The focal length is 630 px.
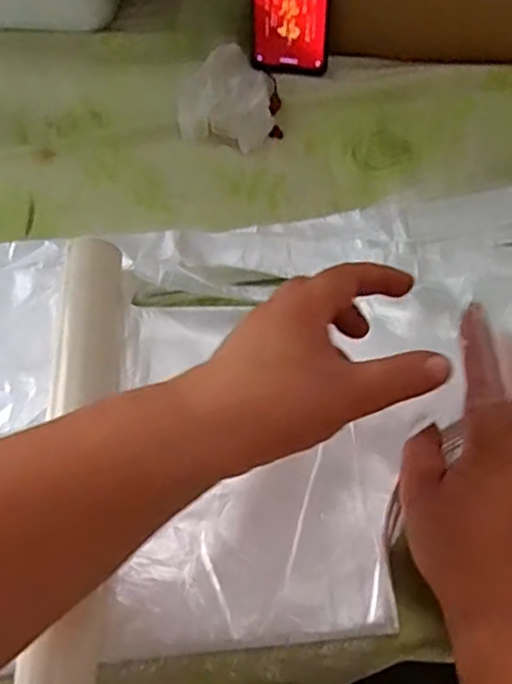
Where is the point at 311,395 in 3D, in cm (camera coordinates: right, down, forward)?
(2.6, 2.5, 29.1)

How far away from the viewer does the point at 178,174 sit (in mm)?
571

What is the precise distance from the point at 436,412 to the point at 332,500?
9.0 centimetres

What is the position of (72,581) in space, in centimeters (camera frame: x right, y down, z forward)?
(-7.6, 9.9, 26.8)

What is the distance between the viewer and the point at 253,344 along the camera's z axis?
292 millimetres

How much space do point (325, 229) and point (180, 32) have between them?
34.0 cm

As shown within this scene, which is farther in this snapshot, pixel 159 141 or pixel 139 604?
pixel 159 141

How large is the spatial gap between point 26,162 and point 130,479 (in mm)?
423

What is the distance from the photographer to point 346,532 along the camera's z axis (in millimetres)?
367

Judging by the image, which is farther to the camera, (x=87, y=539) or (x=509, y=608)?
(x=509, y=608)

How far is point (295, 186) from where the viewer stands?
564 millimetres

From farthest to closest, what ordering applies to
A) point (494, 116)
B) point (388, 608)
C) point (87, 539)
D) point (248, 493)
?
point (494, 116) → point (248, 493) → point (388, 608) → point (87, 539)

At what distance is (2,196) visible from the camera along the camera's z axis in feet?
1.883

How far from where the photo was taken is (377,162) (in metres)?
0.562

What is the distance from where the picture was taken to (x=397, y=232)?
1.647ft

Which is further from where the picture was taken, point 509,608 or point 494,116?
point 494,116

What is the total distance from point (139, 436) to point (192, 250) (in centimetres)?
25.5

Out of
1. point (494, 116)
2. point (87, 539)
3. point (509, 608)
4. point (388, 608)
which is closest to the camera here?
point (87, 539)

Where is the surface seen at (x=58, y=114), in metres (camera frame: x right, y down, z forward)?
(-0.189, -0.218, 0.620)

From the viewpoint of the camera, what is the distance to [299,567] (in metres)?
0.361

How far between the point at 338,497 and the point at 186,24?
568mm

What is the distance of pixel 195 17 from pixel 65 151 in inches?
9.88

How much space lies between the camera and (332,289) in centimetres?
31.8
